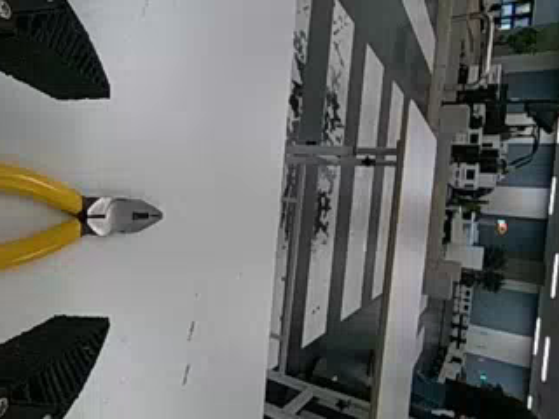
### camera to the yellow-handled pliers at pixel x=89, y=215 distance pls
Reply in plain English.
It's about 0.21 meters away.

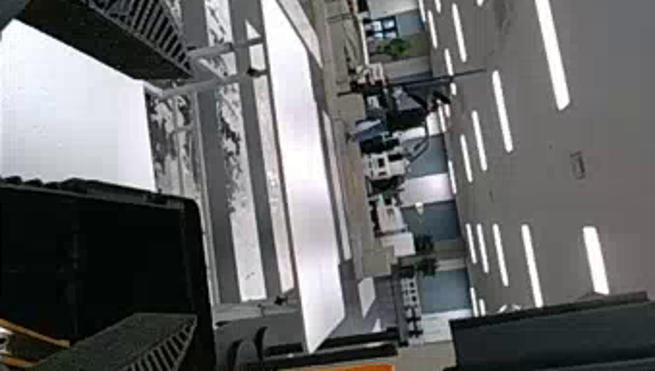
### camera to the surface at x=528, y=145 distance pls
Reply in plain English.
It's about 5.35 meters away.

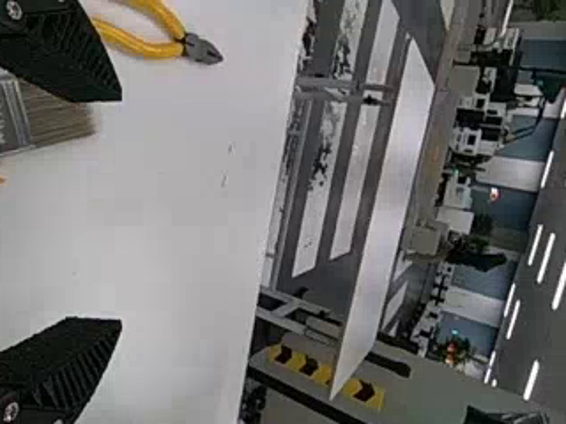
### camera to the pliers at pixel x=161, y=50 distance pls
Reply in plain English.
It's about 0.33 meters away.

